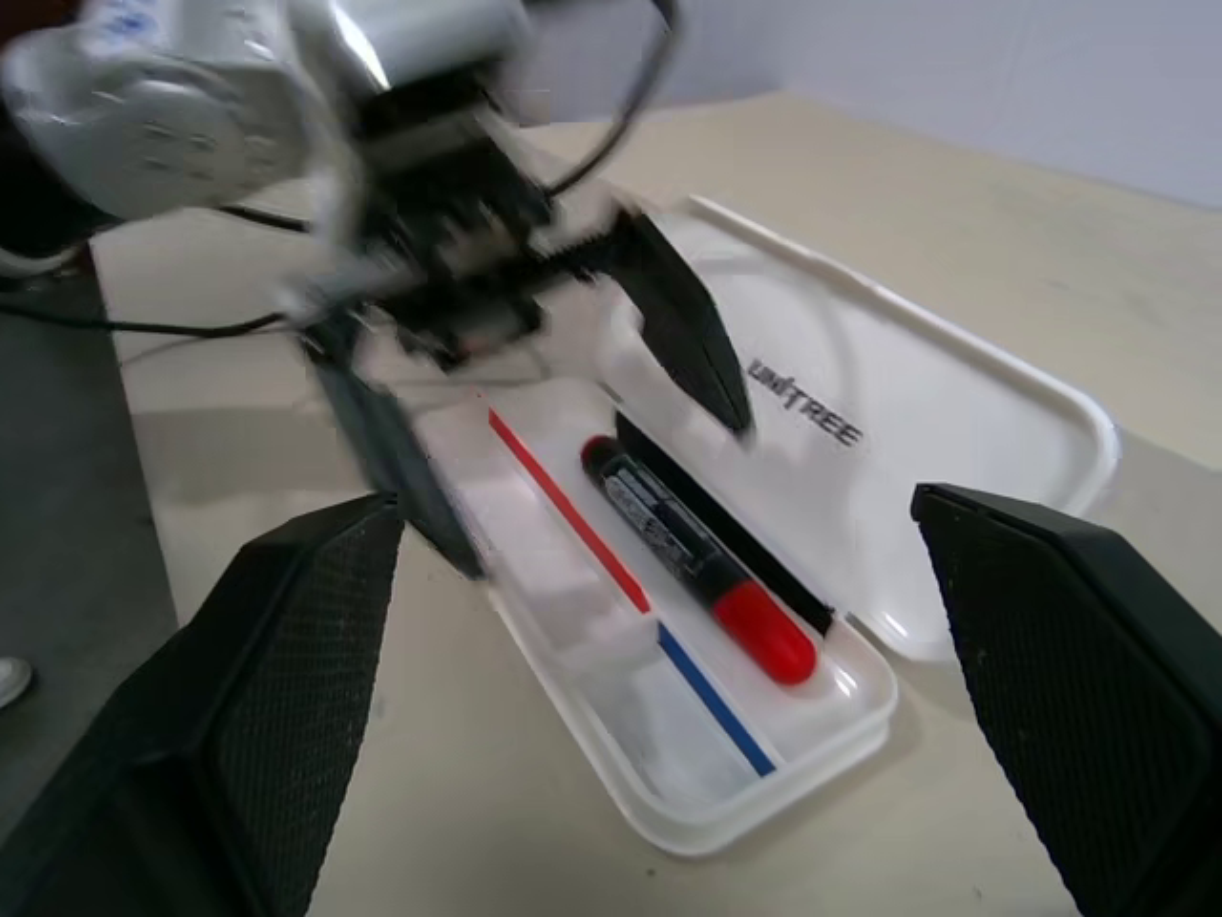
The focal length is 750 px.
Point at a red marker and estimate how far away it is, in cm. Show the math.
Pixel: (676, 535)
Endpoints: (679, 577), (717, 542)
Apparent size = √((717 − 679)² + (577 − 542)²) = 52 px
True size ≈ 1.8 cm
Distance = focal length × true size ÷ apparent size = 750 × 1.8 ÷ 52 = 26.0 cm
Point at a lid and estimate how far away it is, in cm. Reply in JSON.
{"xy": [875, 400], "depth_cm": 25.5}
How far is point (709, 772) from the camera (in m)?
0.209
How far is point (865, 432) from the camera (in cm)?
25.7
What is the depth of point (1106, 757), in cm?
6.4
